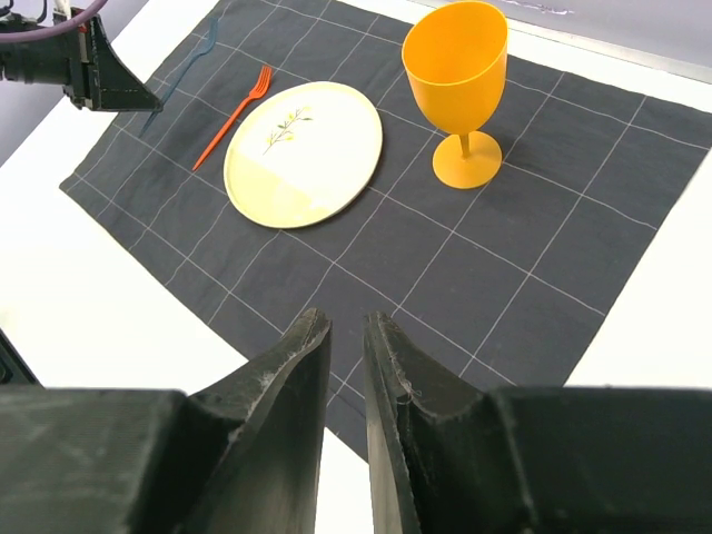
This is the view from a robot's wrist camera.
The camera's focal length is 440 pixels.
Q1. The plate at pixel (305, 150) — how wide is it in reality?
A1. about 211 millimetres

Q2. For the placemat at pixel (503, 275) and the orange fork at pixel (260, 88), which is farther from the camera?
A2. the orange fork

